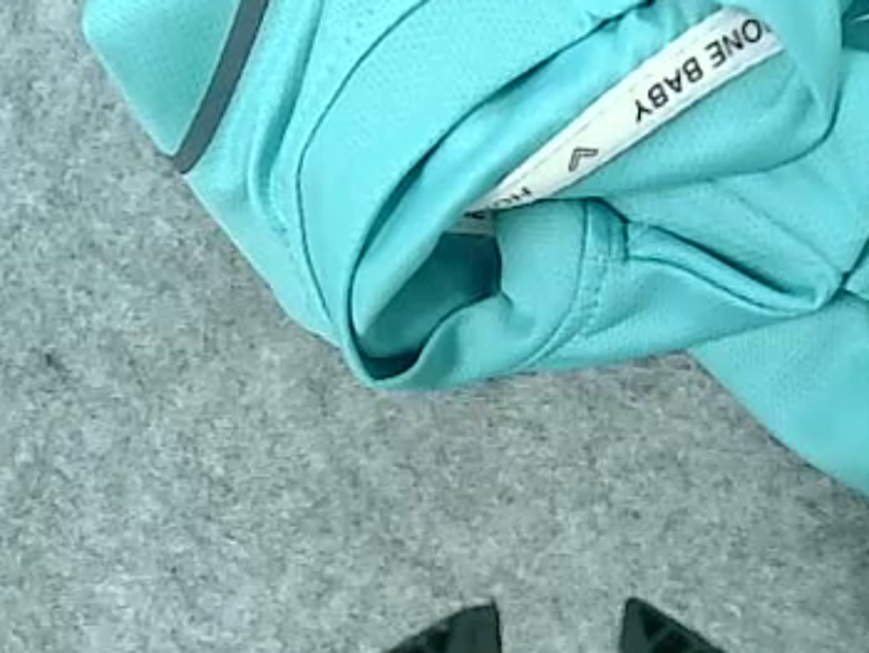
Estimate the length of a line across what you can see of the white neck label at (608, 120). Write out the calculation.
Actual size ≈ 5.2 cm
Edge pixels: (472, 208), (763, 23)
Apparent size = √((763 − 472)² + (208 − 23)²) = 345 px
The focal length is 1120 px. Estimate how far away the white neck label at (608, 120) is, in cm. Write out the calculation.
Depth = focal length × actual size ÷ apparent size = 1120 × 5.2 ÷ 345 = 16.9 cm
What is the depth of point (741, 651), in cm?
21.8
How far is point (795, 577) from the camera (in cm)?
21.5
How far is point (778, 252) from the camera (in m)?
0.19
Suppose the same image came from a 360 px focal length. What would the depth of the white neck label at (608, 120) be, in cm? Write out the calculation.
Depth = focal length × actual size ÷ apparent size = 360 × 5.2 ÷ 345 = 5.4 cm
